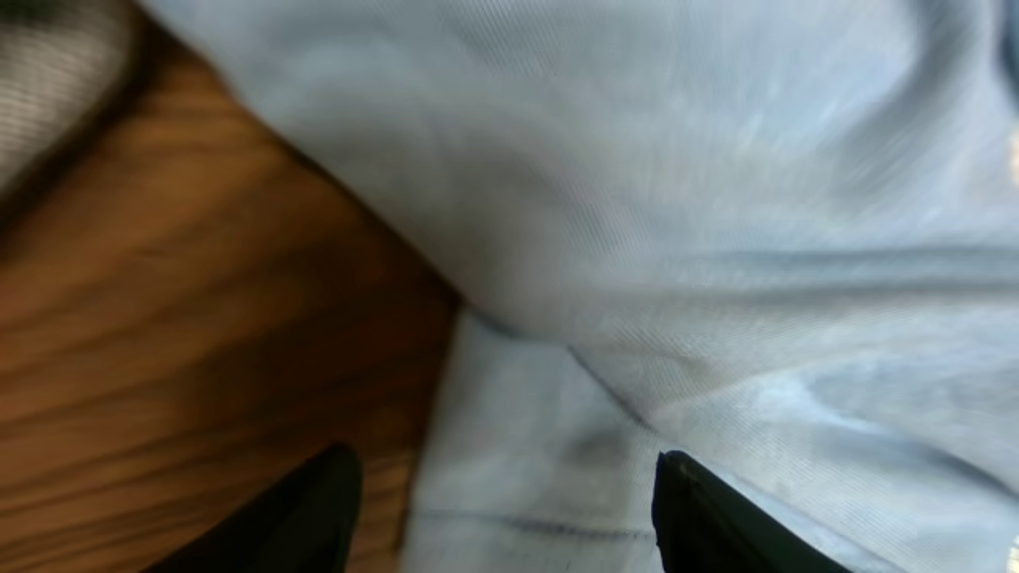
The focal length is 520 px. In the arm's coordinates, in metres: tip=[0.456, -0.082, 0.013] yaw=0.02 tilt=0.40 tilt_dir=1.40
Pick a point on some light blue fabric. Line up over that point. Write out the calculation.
Light blue fabric: at (691, 177)
Spot straight below the gripper: (500, 434)
Error right in the picture ≈ 0.041 m
Error up in the picture ≈ 0.056 m
Picture right, in the arm's axes = (cos(yaw), sin(yaw)) = (cos(0.02), sin(0.02)) = (1.000, 0.020)
Picture up, in the arm's axes = (-sin(yaw), cos(yaw)) = (-0.020, 1.000)
Move = error right × picture right + error up × picture up = 0.041 × (1.000, 0.020) + 0.056 × (-0.020, 1.000) = (0.040, 0.057) m
Target = tip + move = (0.456, -0.082) + (0.040, 0.057) = (0.496, -0.025) m
Distance to move = √(0.040² + 0.057²) = 0.070 m
Lined up before the move (within 0.02 m)? 0.070 ≥ 0.02, so no
